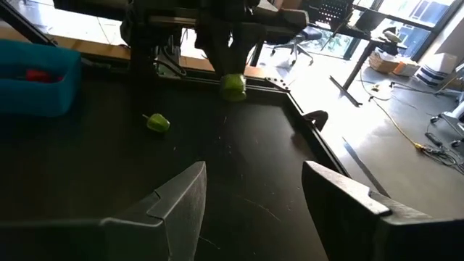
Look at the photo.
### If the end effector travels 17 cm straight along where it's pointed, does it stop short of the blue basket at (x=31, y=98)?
yes

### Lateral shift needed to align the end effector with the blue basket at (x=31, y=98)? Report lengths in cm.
left by 31.5 cm

